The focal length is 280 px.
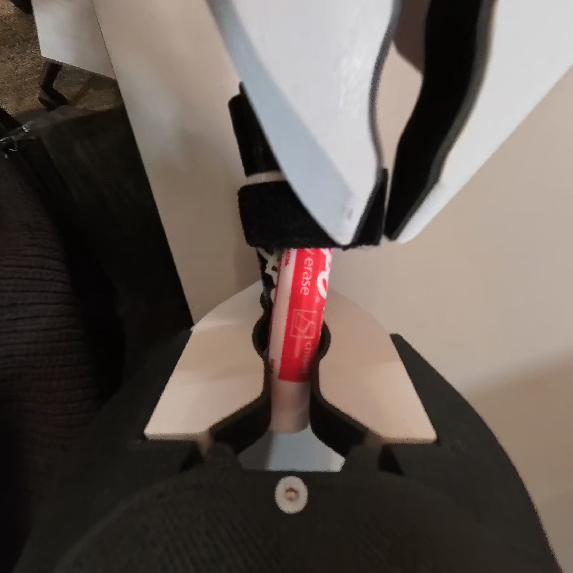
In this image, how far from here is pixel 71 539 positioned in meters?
0.05

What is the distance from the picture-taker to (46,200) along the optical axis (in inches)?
8.76

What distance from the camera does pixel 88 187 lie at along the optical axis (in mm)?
233

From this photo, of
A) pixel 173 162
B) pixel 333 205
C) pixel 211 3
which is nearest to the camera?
pixel 211 3

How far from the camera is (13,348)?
13.9 centimetres

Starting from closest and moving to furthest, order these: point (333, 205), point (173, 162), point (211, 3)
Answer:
1. point (211, 3)
2. point (333, 205)
3. point (173, 162)

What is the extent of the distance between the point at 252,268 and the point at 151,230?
0.11 meters

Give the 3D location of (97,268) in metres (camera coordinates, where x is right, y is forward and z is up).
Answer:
(-0.138, 0.210, 0.013)

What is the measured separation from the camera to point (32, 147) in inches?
9.52

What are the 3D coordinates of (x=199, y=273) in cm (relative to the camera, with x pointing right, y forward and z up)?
(-5.1, 16.7, 0.7)

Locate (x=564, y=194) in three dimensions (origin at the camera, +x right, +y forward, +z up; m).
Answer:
(0.181, 0.182, 0.060)

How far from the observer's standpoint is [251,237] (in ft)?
0.27

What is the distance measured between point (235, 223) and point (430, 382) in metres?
0.14

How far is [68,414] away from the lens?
0.496ft

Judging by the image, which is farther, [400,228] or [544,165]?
[544,165]

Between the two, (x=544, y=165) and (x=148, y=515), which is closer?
(x=148, y=515)

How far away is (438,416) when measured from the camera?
0.07 metres

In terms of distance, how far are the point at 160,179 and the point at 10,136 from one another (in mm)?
174

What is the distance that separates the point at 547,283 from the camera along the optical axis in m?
0.17

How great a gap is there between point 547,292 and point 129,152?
321mm

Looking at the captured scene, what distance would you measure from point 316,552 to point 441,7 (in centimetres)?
8.9

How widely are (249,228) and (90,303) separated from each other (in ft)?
0.53
